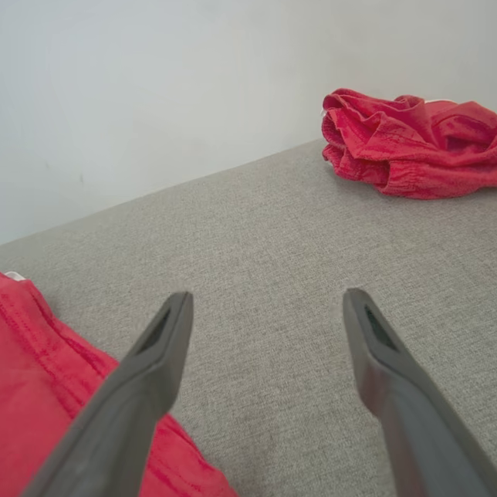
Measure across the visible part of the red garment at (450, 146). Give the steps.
True size ~ 6.8 cm
Edges: (445, 196), (455, 103)
Apparent size = sqrt((455 - 445)**2 + (196 - 103)**2) = 94 px
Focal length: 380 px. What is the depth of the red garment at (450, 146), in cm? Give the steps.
Depth = focal length * true size / apparent size = 380 * 6.8 / 94 = 27.5 cm
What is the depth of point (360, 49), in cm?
53.9
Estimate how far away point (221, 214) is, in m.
0.327
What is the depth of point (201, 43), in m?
0.497
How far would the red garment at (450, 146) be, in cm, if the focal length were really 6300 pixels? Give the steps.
Depth = focal length * true size / apparent size = 6300 * 6.8 / 94 = 455.7 cm
